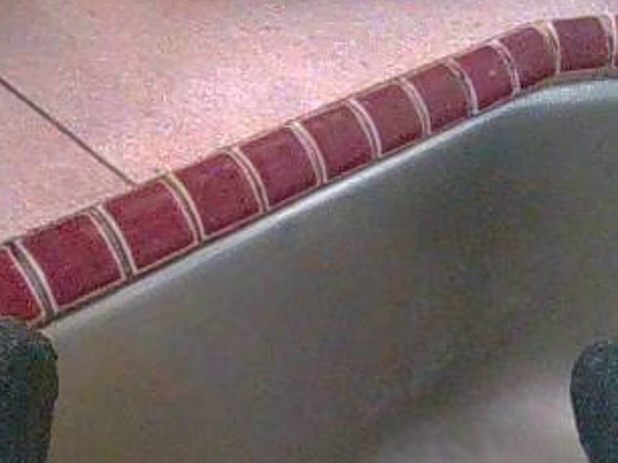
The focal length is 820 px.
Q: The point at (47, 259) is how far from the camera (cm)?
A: around 17.2 cm
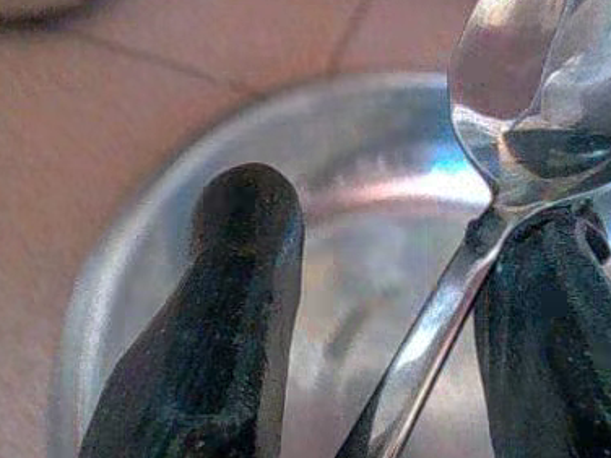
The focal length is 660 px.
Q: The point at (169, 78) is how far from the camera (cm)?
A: around 20.2 cm
